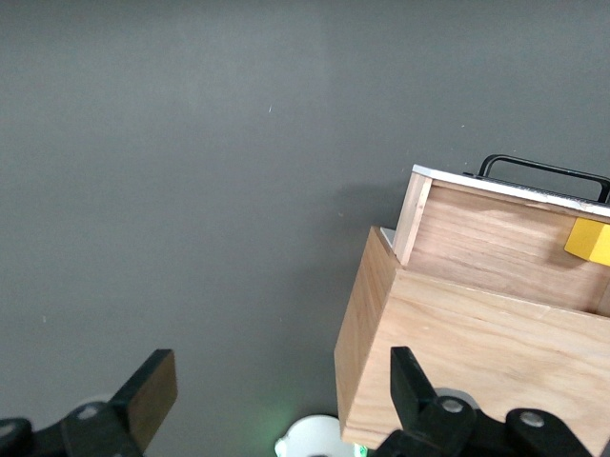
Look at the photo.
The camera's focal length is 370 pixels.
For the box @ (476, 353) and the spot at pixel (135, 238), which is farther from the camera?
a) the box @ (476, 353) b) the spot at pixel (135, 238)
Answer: b
